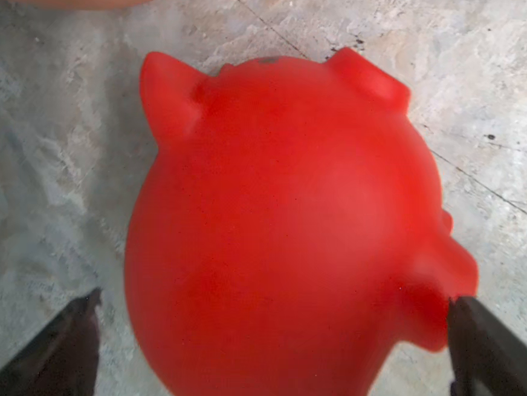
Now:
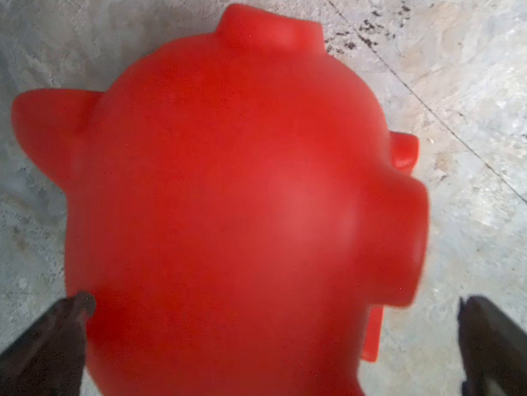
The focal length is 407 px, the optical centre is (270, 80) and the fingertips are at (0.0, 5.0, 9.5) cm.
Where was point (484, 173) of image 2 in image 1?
[456, 176]
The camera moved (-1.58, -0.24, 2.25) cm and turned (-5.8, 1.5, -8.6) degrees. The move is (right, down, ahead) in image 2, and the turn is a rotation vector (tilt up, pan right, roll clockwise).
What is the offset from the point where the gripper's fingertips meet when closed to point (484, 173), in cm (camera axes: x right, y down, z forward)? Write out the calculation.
Same point in image 1: (456, 176)
Lens distortion: small
With the camera's turn undone = (456, 176) rotated by (5.8, -1.5, 8.6) degrees = (427, 158)
Shift in x = 427 - 484 = -57 px
Pixels from centre = 427 - 270 = 157 px
Depth = (focal length * move right - pixels from centre * move ahead) / shift = (407 * (-1.58) - 157 * 2.25) / (-57) = (-643.06 - 353.25) / (-57) = -996.31 / (-57) = 17.5 cm
Right of the camera: about 9.2 cm
Down from the camera: about 3.7 cm
Offset = (right, down, depth) - fingertips = (9.2, 3.7, 17.5) - (0.0, 5.0, 9.5) = (9.2, -1.3, 8.0) cm
Between the fingers? no
